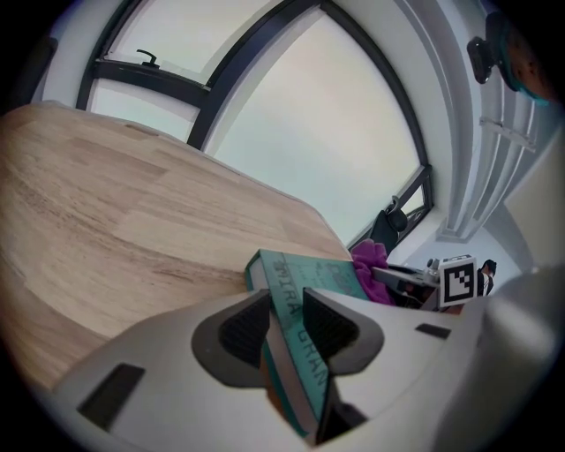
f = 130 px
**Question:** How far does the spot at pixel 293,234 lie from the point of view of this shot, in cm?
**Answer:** about 27.2 cm

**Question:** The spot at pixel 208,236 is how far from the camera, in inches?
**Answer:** about 5.5 in

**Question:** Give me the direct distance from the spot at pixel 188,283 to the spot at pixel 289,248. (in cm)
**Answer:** about 16.0 cm

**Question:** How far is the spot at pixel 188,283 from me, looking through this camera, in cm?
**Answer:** about 9.1 cm

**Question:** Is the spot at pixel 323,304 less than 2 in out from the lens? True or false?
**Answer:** false

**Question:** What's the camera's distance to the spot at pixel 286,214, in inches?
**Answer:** about 13.0 in

